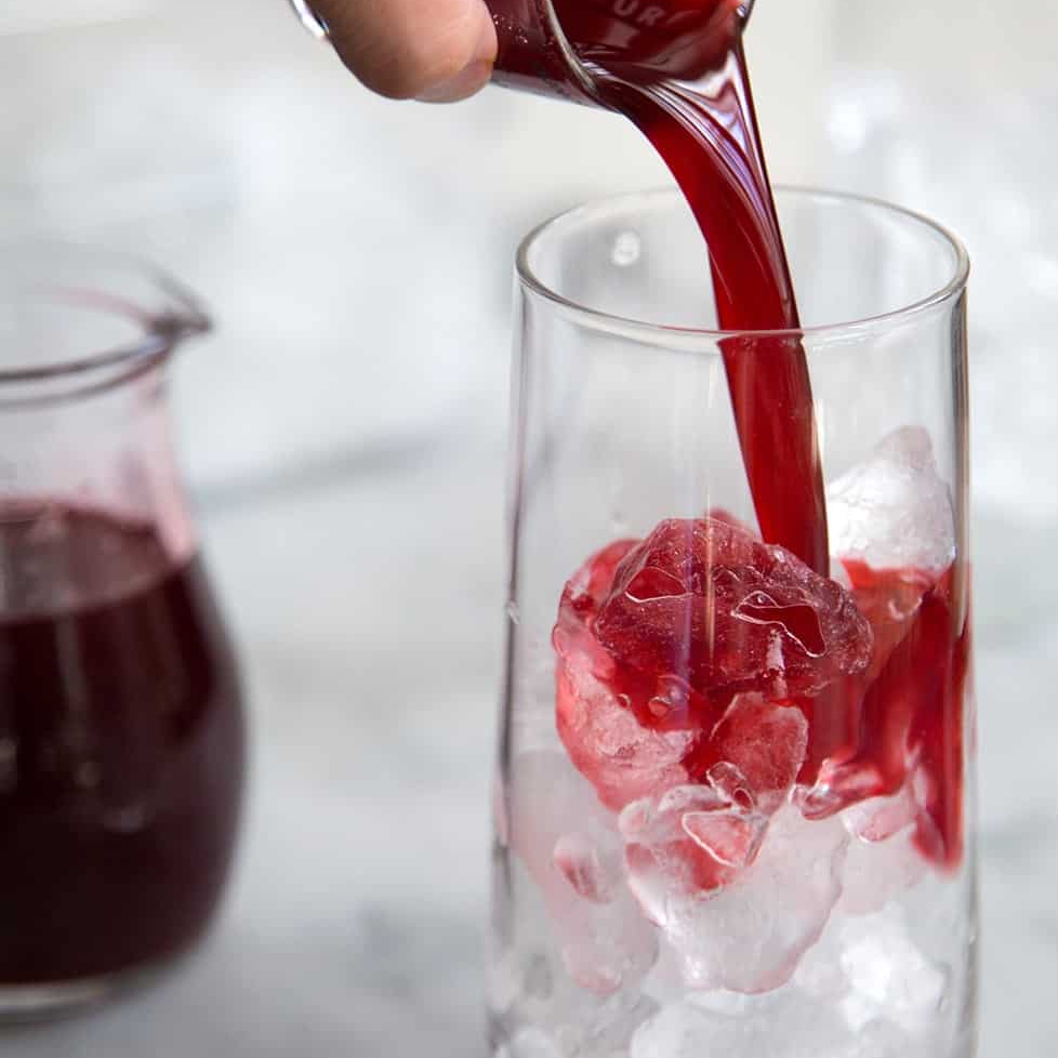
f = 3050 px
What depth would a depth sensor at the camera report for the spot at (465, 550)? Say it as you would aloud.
Six hundred sixteen millimetres
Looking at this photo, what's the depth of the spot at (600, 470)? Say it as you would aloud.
Three hundred ninety-two millimetres
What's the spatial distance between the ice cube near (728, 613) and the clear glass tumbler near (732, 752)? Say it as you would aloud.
Eighteen millimetres
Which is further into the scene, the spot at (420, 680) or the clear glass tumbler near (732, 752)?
The spot at (420, 680)
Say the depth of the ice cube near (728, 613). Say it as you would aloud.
Three hundred seventy-four millimetres
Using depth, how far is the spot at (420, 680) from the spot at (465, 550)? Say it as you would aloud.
Fifty-seven millimetres
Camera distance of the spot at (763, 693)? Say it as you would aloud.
Three hundred seventy-five millimetres
